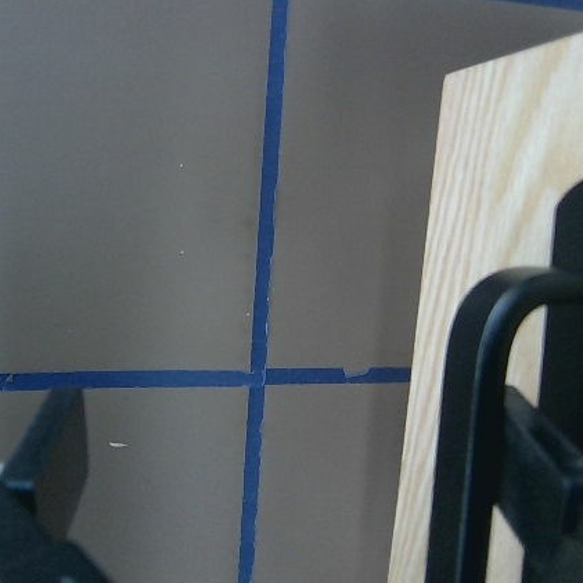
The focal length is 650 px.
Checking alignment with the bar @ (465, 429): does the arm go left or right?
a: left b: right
b
